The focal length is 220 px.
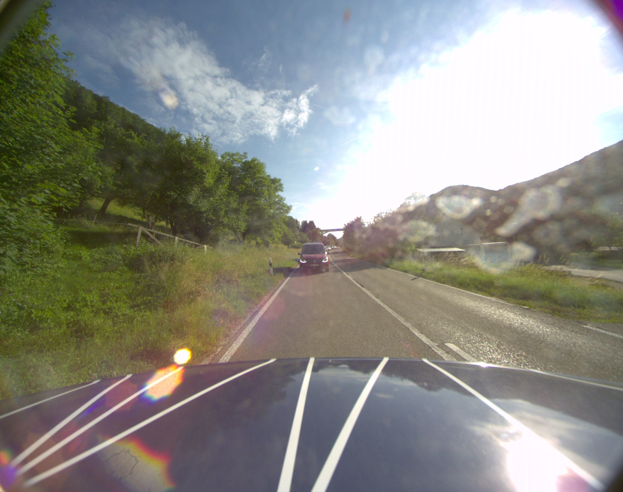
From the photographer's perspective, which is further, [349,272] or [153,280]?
[349,272]

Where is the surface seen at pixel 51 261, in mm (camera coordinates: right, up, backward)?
(-6879, -358, -5750)

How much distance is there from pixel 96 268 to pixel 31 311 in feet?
11.7

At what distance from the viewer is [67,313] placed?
4.66 meters

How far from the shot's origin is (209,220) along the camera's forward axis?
1492cm

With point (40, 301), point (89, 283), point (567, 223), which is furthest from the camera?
point (567, 223)

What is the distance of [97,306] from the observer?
209 inches

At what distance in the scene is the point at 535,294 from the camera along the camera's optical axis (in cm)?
612

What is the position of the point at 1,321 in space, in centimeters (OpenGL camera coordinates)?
(-540, -127, -380)

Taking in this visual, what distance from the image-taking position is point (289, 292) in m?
8.03

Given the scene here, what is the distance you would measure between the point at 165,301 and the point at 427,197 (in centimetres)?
2746

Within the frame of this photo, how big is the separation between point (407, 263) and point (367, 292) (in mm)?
8384

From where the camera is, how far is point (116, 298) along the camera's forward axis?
562cm

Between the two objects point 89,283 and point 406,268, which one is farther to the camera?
point 406,268

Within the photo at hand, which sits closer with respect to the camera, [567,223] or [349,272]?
[349,272]

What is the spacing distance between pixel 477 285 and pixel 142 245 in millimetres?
13819

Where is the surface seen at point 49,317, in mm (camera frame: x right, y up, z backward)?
(-5206, -1368, -4319)

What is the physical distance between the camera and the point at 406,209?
24400mm

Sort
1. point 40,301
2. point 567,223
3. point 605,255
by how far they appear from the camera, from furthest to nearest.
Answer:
point 567,223 → point 605,255 → point 40,301

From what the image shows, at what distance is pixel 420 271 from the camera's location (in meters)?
11.1

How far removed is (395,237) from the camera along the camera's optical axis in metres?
19.2

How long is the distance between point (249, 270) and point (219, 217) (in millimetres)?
5083

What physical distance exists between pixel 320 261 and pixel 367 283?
3.93 meters
